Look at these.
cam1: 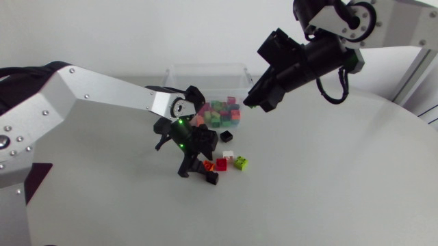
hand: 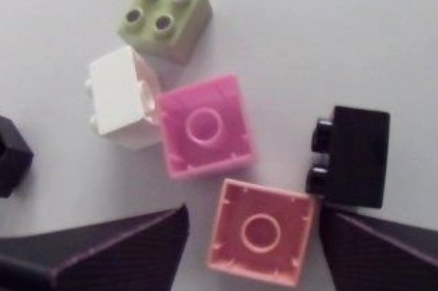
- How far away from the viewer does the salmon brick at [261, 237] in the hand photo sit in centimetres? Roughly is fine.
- It's about 11 cm away.
